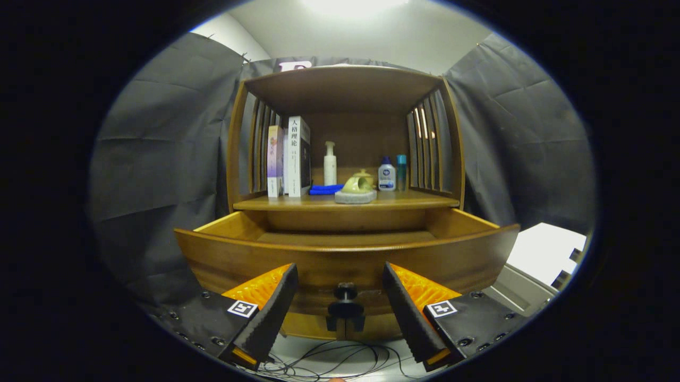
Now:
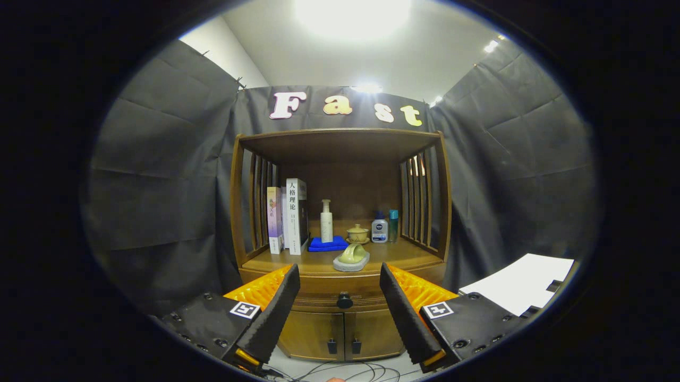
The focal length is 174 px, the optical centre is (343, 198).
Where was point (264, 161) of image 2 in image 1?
[268, 108]
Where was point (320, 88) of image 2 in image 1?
[325, 58]
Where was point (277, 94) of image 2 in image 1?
[282, 64]
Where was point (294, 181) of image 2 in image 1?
[297, 119]
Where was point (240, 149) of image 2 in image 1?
[244, 93]
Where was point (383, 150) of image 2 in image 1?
[388, 94]
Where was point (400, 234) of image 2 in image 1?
[409, 185]
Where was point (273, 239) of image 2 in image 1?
[271, 179]
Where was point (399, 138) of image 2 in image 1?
[403, 78]
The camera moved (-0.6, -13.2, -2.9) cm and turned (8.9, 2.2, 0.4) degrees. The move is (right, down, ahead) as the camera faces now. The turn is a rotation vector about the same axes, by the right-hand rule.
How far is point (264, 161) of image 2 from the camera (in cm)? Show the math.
Match in image 1: (268, 108)
Lens distortion: too large to triangulate
Estimated depth ~ 57.4 cm
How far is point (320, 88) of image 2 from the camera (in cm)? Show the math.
Match in image 1: (325, 58)
Lens distortion: too large to triangulate
Estimated depth ~ 134.8 cm
